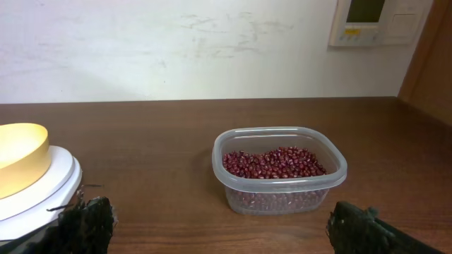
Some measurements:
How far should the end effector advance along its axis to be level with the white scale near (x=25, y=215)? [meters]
0.124 m

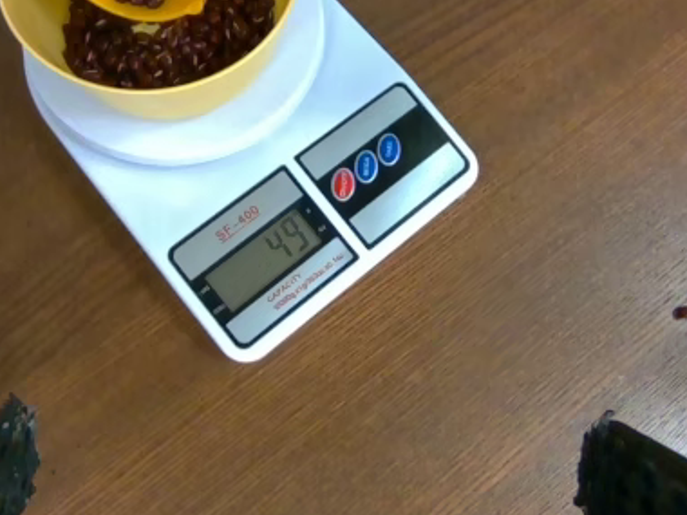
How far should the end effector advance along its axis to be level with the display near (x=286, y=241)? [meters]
0.171 m

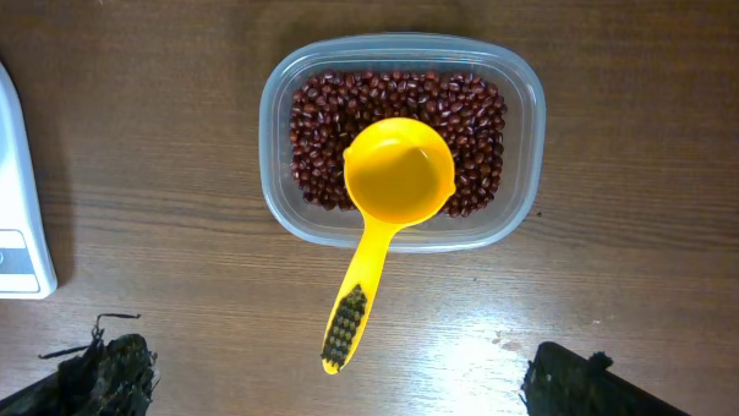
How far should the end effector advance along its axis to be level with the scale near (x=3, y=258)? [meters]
0.194 m

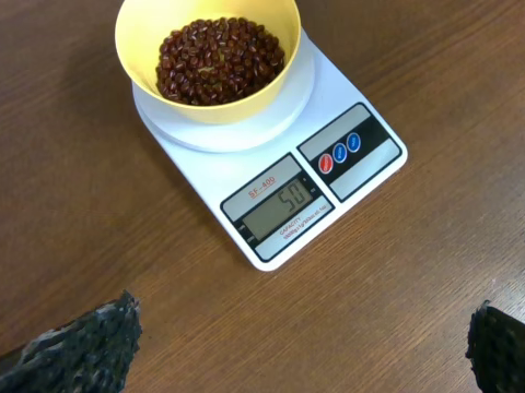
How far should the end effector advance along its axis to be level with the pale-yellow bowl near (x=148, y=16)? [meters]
0.208 m

